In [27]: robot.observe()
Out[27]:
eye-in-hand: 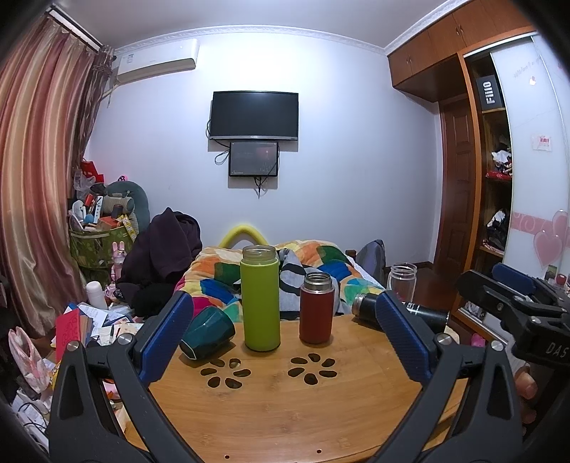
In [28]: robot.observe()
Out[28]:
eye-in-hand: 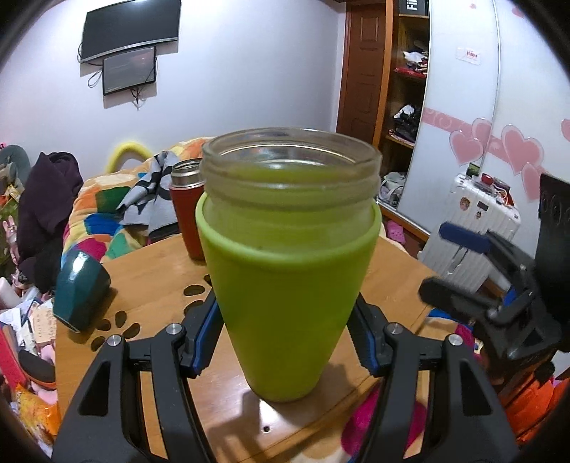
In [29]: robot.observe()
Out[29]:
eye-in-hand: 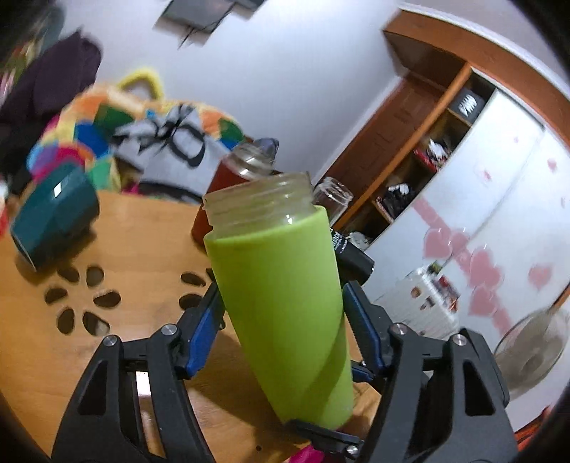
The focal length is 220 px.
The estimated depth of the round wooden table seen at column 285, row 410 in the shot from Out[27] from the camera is 209 millimeters.
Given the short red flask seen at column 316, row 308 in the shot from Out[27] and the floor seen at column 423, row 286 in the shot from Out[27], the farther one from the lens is the floor.
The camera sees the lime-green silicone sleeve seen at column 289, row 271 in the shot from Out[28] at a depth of 49 millimeters.
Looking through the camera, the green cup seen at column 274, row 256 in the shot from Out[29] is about 81 millimeters away.
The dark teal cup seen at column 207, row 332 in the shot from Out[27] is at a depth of 306 millimeters.
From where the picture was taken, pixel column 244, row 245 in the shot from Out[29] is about 81 millimeters away.
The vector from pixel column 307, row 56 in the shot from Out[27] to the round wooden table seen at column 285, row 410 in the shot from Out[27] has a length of 2380 millimeters.
